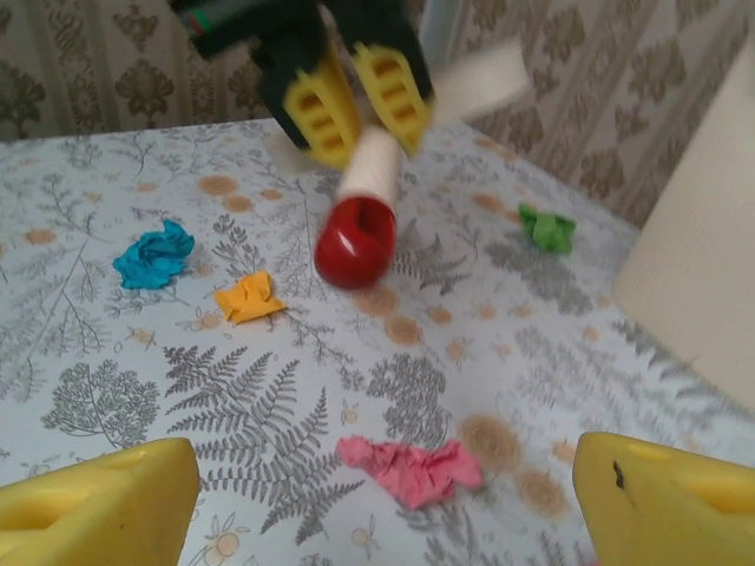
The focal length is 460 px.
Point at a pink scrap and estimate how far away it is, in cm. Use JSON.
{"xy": [413, 466], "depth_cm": 26.6}
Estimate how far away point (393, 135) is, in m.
0.21
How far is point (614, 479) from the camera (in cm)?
8.2
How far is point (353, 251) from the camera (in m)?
0.13
